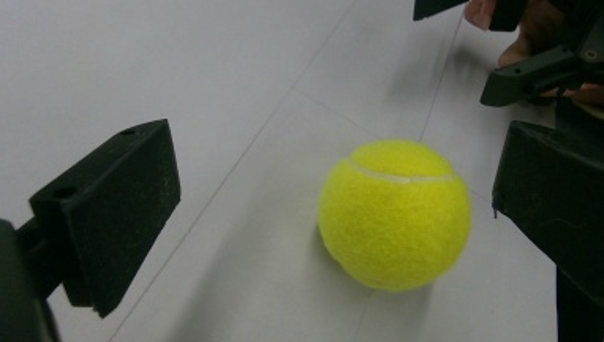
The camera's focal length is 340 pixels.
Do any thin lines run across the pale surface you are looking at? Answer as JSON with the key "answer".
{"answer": "yes"}
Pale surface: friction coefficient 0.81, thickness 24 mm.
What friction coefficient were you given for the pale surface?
It is 0.81.
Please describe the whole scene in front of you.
A bright yellow-green tennis ball rests on a pale grey surface marked with thin lines, between the black fingers of a gripper. At the top right, part of a person's hand is visible next to more black mechanical parts.
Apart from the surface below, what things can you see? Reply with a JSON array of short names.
["tennis ball", "black gripper fingers", "black mechanical parts at the top right", "part of a person's hand"]
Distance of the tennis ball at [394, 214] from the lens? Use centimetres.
12.7 centimetres
